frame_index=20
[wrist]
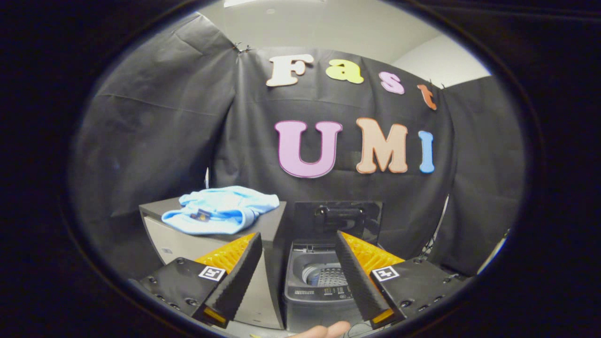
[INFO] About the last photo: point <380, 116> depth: 705 mm
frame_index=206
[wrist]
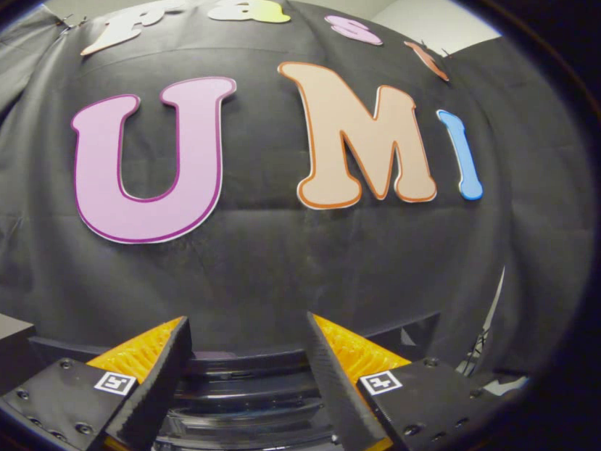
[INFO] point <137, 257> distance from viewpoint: 293 mm
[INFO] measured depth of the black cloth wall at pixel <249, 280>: 341 mm
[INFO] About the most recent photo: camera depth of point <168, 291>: 305 mm
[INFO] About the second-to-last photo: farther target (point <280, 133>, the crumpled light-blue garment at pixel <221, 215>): point <280, 133>
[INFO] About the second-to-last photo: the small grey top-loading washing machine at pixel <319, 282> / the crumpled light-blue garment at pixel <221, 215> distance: 448 mm
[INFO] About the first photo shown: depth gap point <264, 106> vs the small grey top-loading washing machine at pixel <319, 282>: 273 mm
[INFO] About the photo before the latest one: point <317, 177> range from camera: 719 mm
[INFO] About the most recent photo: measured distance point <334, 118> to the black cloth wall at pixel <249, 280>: 343 mm
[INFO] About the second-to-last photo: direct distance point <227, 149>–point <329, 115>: 534 mm
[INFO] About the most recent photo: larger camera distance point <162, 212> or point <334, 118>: point <334, 118>
